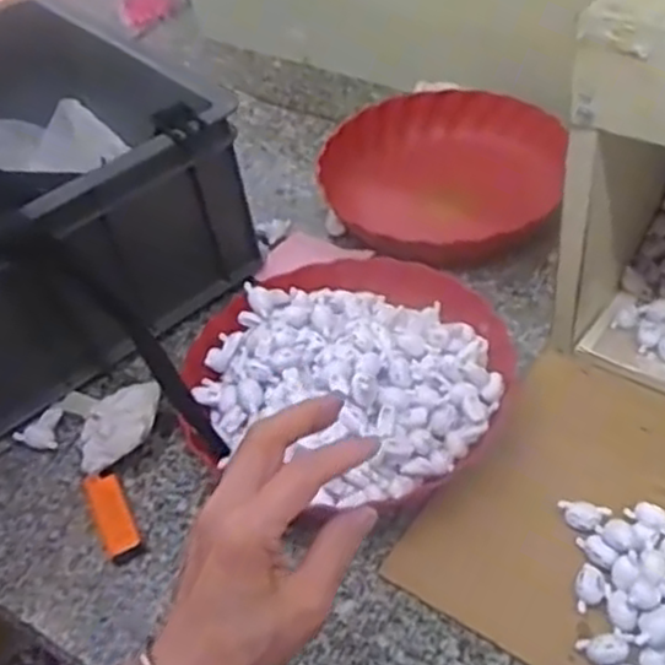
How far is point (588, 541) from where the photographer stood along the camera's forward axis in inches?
21.40

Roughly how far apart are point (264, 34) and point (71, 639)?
2.562 ft

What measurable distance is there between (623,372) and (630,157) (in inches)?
6.57

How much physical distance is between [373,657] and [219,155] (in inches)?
15.76

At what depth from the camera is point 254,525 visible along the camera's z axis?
1.280ft

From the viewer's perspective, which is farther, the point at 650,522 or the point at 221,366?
the point at 221,366

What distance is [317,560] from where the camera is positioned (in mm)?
407

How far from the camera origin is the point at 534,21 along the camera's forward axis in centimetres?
81.7

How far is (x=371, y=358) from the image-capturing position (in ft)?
2.062

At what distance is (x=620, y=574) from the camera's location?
519 millimetres

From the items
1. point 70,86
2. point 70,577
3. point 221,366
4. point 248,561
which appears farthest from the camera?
point 70,86

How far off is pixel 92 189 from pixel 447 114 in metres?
0.410

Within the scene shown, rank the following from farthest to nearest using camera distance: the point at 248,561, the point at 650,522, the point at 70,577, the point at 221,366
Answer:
1. the point at 221,366
2. the point at 70,577
3. the point at 650,522
4. the point at 248,561

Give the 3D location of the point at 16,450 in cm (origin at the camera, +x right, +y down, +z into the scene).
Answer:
(-24.3, 9.2, 69.4)

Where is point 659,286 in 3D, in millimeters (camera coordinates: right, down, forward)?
(274, -39, 693)

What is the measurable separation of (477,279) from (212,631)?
45.3cm

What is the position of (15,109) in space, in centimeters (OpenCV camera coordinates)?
(-32.3, -22.9, 91.0)

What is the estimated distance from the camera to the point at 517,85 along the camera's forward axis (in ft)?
2.821

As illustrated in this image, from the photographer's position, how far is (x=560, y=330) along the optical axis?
25.90 inches

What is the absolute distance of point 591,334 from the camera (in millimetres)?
669

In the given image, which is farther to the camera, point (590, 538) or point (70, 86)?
point (70, 86)

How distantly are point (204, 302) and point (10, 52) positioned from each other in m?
0.342

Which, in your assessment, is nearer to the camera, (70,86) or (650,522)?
(650,522)
